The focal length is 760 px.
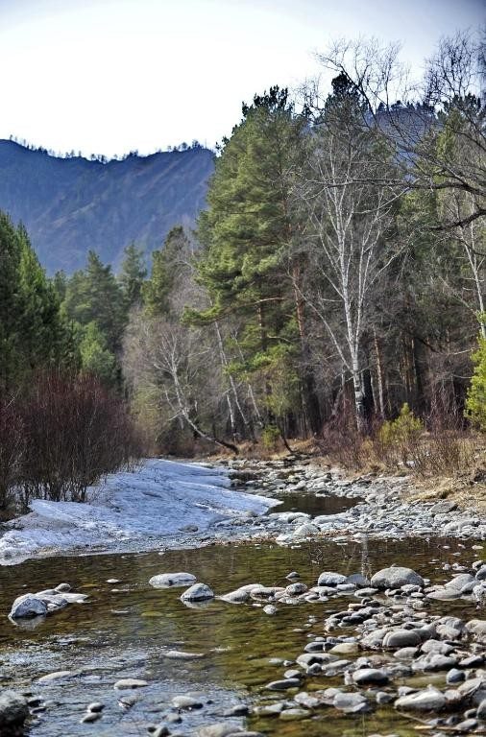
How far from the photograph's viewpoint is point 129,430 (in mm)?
19406

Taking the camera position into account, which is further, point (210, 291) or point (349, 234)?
point (210, 291)

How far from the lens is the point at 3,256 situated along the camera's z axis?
19.7 metres

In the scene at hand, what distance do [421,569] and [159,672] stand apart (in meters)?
3.53

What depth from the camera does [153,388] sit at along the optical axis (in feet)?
124

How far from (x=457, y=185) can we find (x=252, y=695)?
847cm

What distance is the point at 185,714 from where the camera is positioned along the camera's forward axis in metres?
3.96

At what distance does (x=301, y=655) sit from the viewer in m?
4.78

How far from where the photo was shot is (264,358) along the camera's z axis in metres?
29.3

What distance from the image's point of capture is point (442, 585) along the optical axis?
652 centimetres

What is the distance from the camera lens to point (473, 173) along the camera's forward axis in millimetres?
10844

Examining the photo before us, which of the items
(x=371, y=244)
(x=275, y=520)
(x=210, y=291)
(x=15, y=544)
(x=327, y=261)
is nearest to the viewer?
(x=15, y=544)

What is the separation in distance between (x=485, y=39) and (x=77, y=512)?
367 inches

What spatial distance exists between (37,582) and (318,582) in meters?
2.99

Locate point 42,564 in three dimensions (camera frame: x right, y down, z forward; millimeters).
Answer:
(-2400, 2353, 9047)

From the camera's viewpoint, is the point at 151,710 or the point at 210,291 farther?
the point at 210,291

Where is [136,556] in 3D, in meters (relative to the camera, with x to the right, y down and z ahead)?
(-1.31, 2.32, 9.33)

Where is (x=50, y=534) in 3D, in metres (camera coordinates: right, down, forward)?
(-2.73, 2.35, 10.70)

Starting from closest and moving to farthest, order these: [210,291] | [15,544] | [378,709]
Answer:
[378,709], [15,544], [210,291]

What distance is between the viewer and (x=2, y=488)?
11.6m

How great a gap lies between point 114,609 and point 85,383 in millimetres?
8369

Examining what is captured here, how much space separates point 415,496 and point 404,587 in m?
6.98
